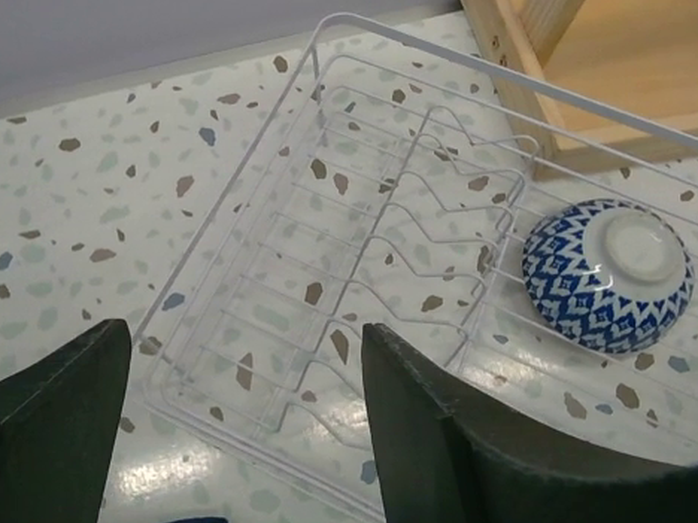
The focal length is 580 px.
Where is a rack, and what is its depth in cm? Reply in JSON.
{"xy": [381, 179], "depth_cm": 49.6}
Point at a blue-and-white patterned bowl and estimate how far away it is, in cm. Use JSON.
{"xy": [606, 268], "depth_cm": 38.2}
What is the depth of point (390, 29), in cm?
41.6
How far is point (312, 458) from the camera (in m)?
0.407
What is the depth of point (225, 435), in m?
0.414
